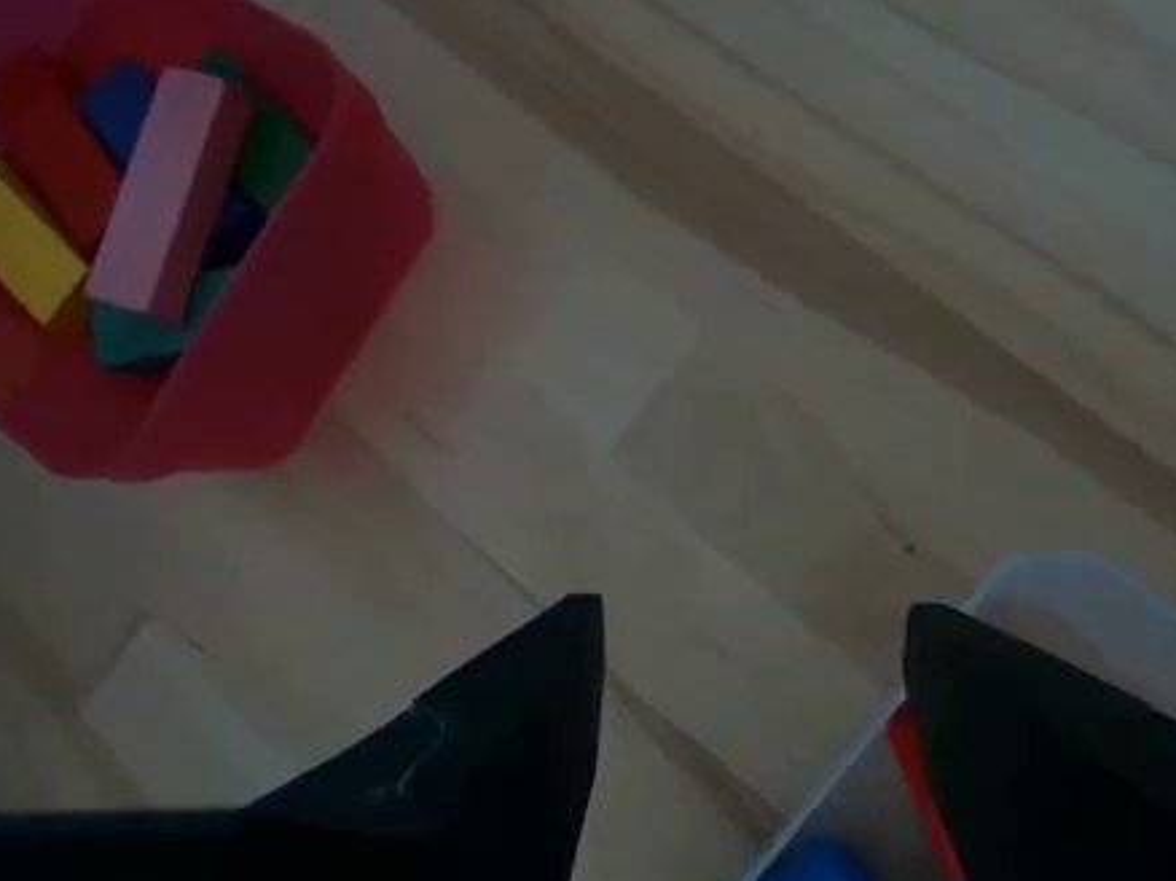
Which should a helper touch first if told to work through the objects from right to left in this photo, the green block seen at (277,143) or the long red block seen at (57,154)?
Answer:
the green block
In a copy of this image mirrored top-to-bottom, is the green block seen at (277,143) to the right or left of the long red block seen at (57,154)?
Answer:
right
Suppose I mirror this picture across its vertical axis. Would the blue block seen at (116,100) then appear on the left or right?
Answer:
right
To protect a centred gripper from the blue block seen at (116,100), on which side should a bumper pad go, left or right?
Answer:
left
